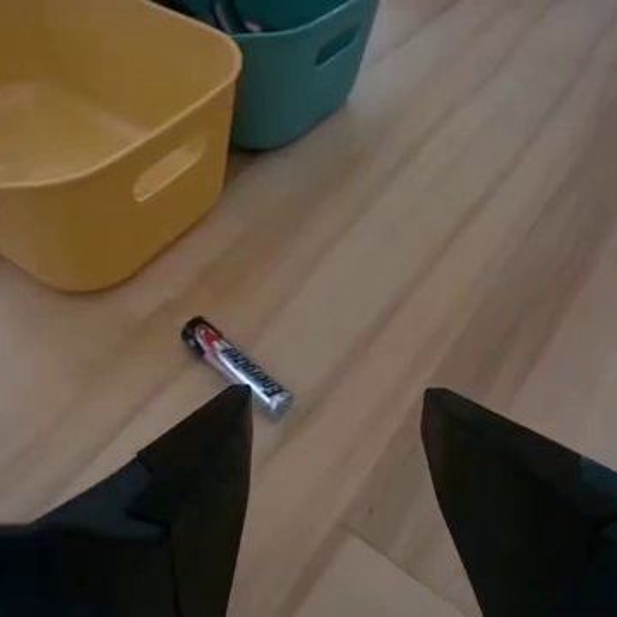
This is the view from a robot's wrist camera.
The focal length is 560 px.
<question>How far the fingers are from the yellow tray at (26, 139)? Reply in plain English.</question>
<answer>About 213 mm straight-line.</answer>
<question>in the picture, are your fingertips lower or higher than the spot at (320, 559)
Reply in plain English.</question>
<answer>In the picture, the fingertips appear higher than the spot at (320, 559).</answer>
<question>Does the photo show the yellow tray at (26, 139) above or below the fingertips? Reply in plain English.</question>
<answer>In the photo, the yellow tray at (26, 139) is above the fingertips.</answer>
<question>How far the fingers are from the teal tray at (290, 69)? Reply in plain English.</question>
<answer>About 157 mm straight-line.</answer>
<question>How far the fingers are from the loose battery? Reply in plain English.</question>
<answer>About 73 mm straight-line.</answer>
